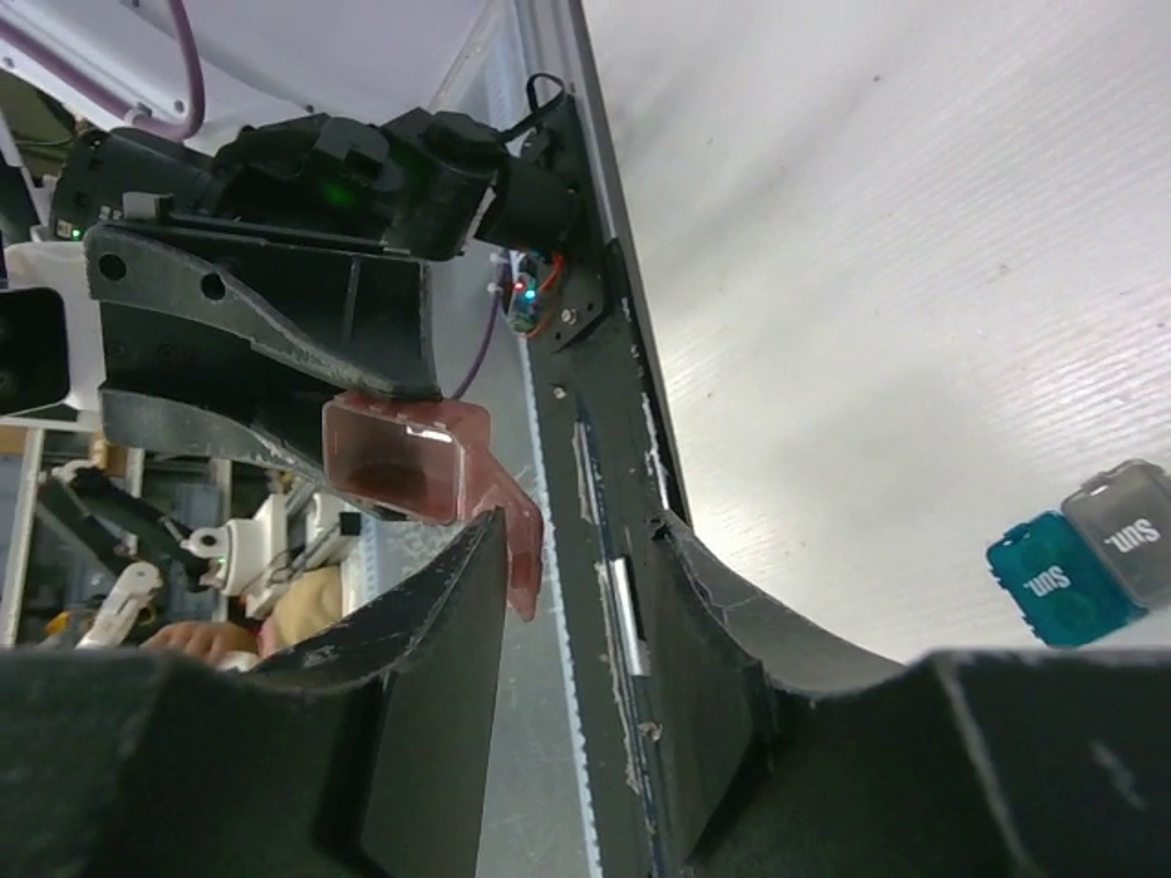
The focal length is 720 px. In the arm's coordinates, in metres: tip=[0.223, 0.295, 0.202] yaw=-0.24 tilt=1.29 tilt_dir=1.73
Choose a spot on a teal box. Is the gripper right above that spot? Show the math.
Teal box: at (1047, 573)
Spot straight below the gripper: (997, 548)
Gap right in the image ≈ 0.025 m
Gap up in the image ≈ -0.009 m
Image right, in the arm's axes = (cos(yaw), sin(yaw)) = (cos(-0.24), sin(-0.24)) = (0.971, -0.238)
Image up, in the arm's axes = (-sin(yaw), cos(yaw)) = (0.238, 0.971)
Move = gap right × image right + gap up × image up = 0.025 × (0.971, -0.238) + (-0.009) × (0.238, 0.971) = (0.022, -0.015) m
New position = tip + move = (0.223, 0.295) + (0.022, -0.015) = (0.245, 0.280) m
Length of the move = √(0.022² + (-0.015)²) = 0.027 m
Lined up (within 0.02 m)? 0.027 ≥ 0.02, so no
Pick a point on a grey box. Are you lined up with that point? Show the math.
Grey box: at (1126, 531)
Spot straight below the gripper: (997, 548)
Gap right in the image ≈ 0.048 m
Gap up in the image ≈ 0.002 m
Image right, in the arm's axes = (cos(yaw), sin(yaw)) = (cos(-0.24), sin(-0.24)) = (0.971, -0.238)
Image up, in the arm's axes = (-sin(yaw), cos(yaw)) = (0.238, 0.971)
Move = gap right × image right + gap up × image up = 0.048 × (0.971, -0.238) + 0.002 × (0.238, 0.971) = (0.047, -0.009) m
New position = tip + move = (0.223, 0.295) + (0.047, -0.009) = (0.270, 0.286) m
Length of the move = √(0.047² + (-0.009)²) = 0.048 m
Lined up (within 0.02 m)? 0.048 ≥ 0.02, so no
